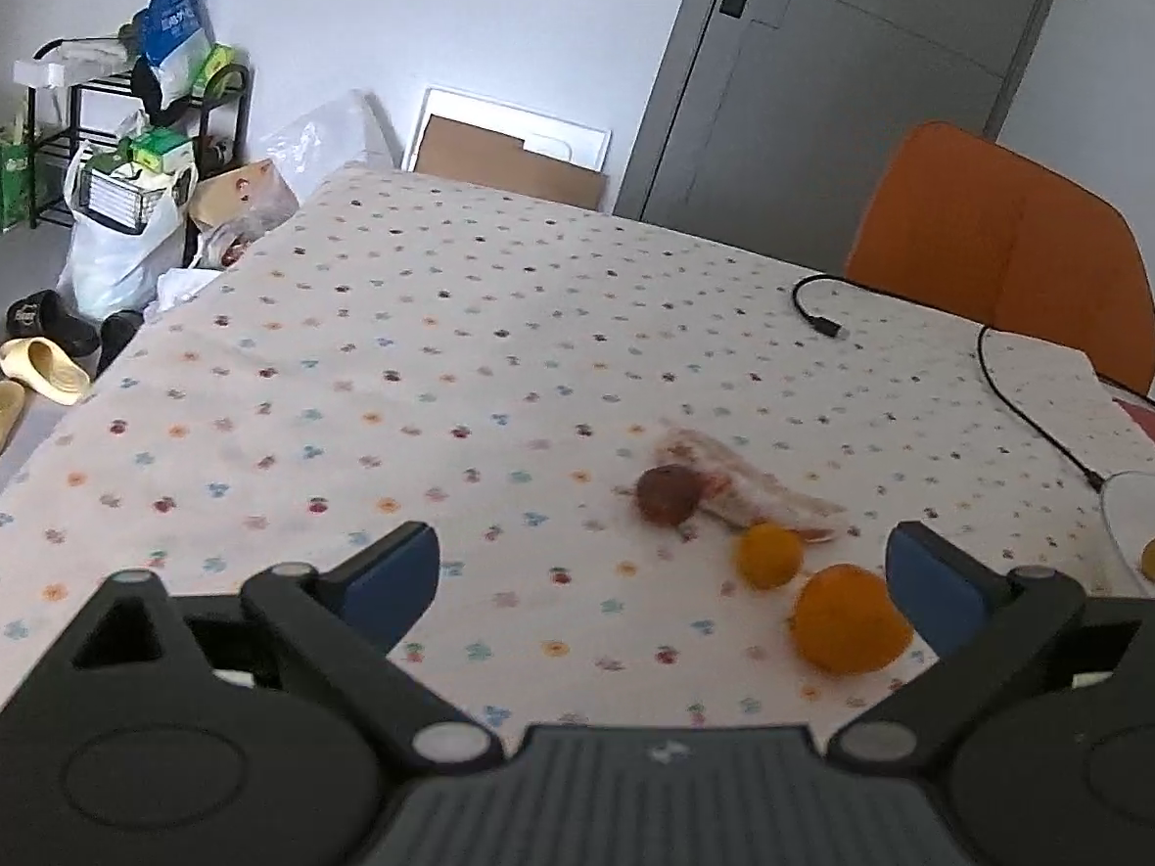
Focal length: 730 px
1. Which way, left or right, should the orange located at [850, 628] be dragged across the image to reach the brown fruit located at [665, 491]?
Left
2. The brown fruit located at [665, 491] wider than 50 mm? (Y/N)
N
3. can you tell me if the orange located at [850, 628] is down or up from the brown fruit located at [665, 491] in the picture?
Down
